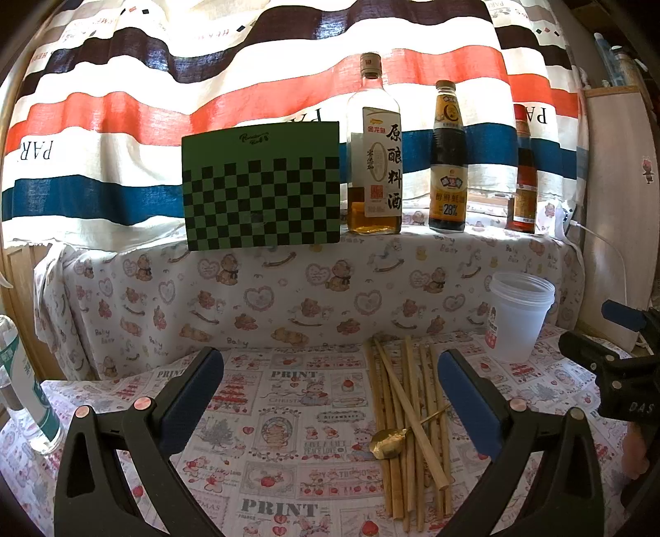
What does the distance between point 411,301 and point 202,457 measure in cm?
29.9

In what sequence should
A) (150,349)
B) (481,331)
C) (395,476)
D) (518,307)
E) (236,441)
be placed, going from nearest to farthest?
1. (395,476)
2. (236,441)
3. (518,307)
4. (150,349)
5. (481,331)

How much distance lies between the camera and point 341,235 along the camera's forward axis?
305 mm

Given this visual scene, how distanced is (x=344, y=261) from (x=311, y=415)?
0.17 m

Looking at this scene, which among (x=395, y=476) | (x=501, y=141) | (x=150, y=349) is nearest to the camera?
(x=395, y=476)

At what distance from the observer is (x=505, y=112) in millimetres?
248

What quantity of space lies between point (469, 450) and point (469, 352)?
0.17m

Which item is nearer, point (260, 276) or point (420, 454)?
point (420, 454)

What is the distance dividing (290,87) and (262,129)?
0.15m

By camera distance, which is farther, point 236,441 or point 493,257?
point 493,257

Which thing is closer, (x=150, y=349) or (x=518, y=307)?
(x=518, y=307)

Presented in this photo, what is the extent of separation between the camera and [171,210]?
11.98 inches

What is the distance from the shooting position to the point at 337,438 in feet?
0.61

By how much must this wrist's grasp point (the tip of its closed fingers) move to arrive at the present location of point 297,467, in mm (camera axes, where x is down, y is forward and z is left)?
(114, 25, 24)

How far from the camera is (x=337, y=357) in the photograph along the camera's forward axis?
30.7 centimetres

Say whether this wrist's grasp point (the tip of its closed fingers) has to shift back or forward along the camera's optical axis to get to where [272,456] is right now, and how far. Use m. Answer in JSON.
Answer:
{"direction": "forward", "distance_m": 0.035}

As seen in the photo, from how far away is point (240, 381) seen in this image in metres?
0.26

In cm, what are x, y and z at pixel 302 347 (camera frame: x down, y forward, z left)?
(9.4, 32.6, 3.4)

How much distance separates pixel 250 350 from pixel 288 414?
0.13 meters

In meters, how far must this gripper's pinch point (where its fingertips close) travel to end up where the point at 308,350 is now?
0.21

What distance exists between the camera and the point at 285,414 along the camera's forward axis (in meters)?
0.21

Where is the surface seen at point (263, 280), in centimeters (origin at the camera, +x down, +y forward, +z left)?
(0.5, 28.8, 7.6)

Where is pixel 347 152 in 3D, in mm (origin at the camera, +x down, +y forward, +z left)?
(-156, 294, -25)

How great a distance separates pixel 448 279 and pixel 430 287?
29mm

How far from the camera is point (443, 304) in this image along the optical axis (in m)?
0.33

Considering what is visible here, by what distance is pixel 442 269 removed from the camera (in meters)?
0.31

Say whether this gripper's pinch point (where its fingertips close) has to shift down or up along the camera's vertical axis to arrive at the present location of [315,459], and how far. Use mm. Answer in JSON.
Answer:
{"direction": "down", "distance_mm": 111}
